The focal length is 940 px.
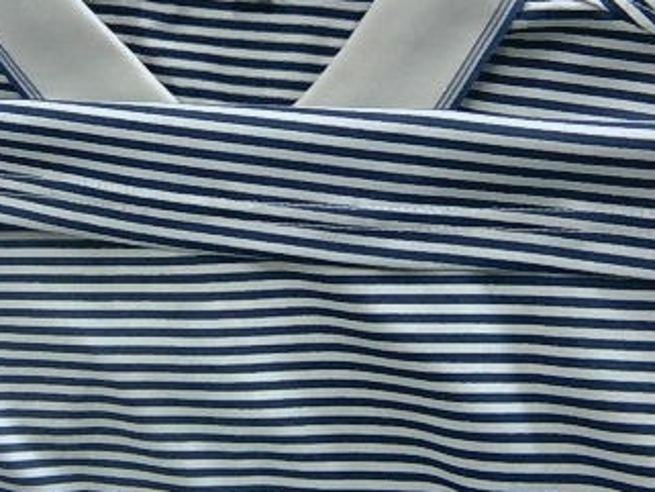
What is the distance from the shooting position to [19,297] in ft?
1.009

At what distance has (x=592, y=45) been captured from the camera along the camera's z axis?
274mm

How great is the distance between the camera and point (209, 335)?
0.292 metres

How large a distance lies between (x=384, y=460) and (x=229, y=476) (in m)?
0.049

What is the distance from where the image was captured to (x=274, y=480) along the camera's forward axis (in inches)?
11.64

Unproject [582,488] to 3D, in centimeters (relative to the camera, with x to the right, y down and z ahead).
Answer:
(7.4, 7.1, 27.8)

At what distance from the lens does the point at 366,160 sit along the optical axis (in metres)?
0.269

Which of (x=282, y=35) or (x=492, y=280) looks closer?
(x=492, y=280)

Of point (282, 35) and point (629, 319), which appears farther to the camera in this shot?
point (282, 35)

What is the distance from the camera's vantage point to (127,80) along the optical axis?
0.294m

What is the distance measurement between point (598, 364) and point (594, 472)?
0.105ft

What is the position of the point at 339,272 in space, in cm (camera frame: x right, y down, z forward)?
(0.4, 0.8, 27.8)

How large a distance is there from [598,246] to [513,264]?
24mm

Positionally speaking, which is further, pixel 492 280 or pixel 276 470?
pixel 276 470

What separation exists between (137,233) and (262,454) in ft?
0.258

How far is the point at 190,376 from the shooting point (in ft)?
0.966

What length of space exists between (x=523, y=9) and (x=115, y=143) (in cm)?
12.7

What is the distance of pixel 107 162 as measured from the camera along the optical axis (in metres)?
0.284

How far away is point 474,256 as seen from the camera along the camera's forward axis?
0.270m

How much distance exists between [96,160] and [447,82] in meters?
0.108

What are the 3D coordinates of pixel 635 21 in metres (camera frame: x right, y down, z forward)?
(0.088, -0.064, 0.270)
